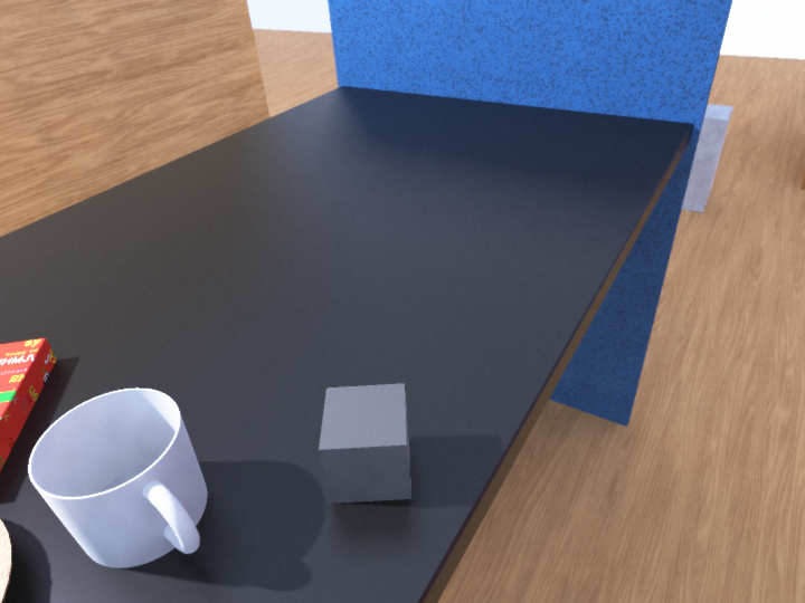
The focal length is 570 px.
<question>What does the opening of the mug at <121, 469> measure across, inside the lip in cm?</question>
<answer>7.8 cm</answer>
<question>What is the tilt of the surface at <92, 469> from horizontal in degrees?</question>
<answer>88°</answer>
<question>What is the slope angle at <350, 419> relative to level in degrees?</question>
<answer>0°</answer>
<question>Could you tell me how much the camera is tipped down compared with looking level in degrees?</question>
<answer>35°</answer>
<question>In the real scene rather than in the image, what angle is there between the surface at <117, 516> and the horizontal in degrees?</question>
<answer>88°</answer>
